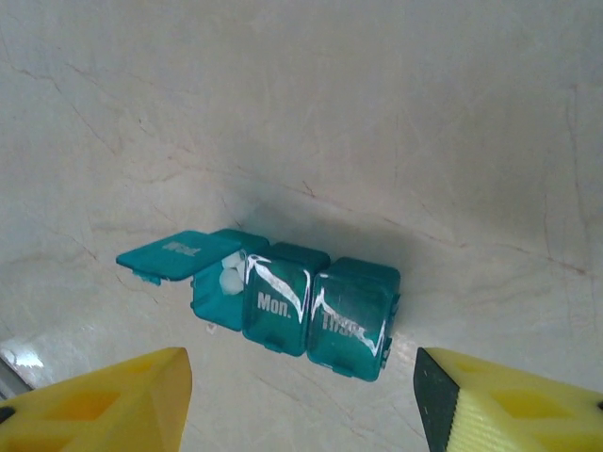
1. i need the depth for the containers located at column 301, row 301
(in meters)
0.138
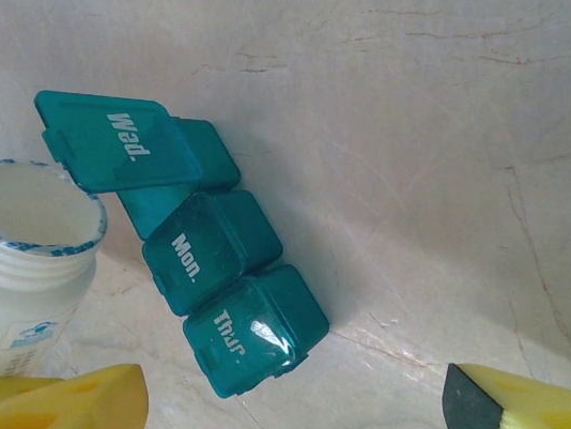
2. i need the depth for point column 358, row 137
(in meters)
0.119
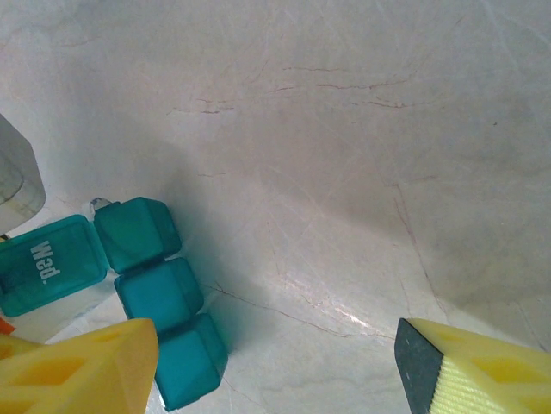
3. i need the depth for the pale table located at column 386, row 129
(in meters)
0.103
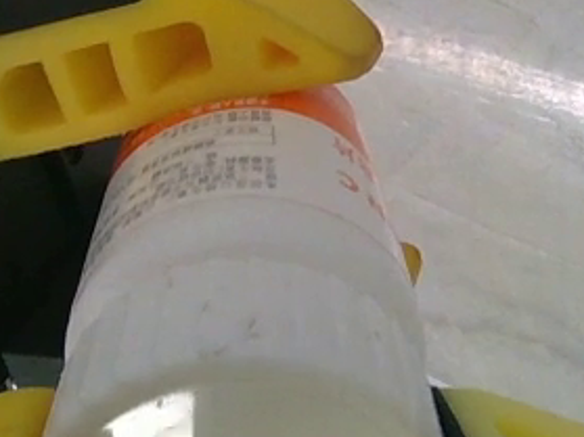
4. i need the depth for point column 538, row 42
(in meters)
0.294
